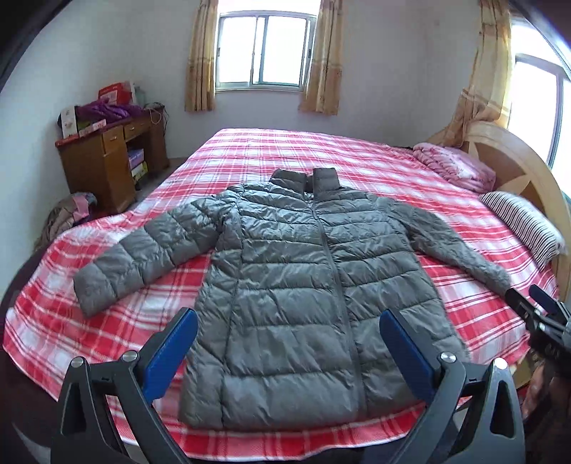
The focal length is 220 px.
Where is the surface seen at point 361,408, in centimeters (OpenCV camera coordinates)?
(9.9, 21.7, 22.1)

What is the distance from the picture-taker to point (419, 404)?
227 mm

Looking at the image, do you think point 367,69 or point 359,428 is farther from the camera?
point 367,69

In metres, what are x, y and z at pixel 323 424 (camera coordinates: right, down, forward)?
(0.046, 0.227, 0.208)

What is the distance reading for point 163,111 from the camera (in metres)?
1.791

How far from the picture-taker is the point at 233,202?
501mm

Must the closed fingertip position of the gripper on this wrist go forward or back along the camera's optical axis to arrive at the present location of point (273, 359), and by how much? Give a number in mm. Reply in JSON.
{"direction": "forward", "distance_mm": 129}

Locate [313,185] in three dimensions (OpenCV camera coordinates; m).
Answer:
(0.076, -0.170, 0.605)

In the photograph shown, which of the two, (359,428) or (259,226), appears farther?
(259,226)

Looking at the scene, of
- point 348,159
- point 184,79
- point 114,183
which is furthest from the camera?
point 184,79

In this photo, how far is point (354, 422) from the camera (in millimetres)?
216

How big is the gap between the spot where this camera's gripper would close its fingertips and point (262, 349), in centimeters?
17.5

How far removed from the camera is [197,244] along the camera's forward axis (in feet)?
1.351

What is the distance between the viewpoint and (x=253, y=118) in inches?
79.23

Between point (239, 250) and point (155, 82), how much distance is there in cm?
250.1

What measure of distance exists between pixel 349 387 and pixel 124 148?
1.979 m

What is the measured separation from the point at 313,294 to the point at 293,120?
2192 millimetres

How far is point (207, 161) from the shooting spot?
814 millimetres

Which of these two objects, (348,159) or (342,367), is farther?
(348,159)

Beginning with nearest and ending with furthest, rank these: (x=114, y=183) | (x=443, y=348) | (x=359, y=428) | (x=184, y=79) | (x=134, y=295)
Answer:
(x=359, y=428)
(x=443, y=348)
(x=134, y=295)
(x=114, y=183)
(x=184, y=79)

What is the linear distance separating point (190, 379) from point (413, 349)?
0.248 m

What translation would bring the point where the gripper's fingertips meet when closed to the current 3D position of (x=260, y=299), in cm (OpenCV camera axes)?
(-4.0, 4.9, 19.9)

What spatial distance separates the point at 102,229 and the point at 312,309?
0.550m

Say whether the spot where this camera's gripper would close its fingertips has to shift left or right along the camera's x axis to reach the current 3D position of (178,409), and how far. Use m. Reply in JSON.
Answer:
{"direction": "left", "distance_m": 0.131}

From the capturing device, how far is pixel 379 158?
3.608ft

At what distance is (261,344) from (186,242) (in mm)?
249

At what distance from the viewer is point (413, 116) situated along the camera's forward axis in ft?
6.139
